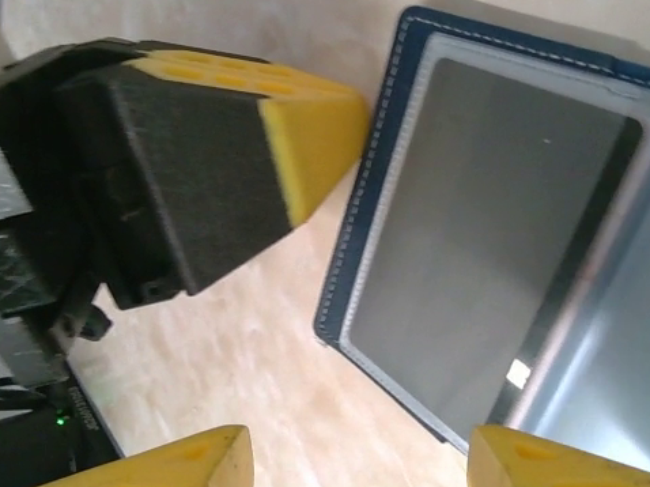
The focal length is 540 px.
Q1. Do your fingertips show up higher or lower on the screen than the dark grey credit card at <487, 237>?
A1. Lower

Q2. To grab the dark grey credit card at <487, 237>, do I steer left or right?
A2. right

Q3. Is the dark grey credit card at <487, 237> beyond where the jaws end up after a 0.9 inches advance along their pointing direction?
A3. Yes

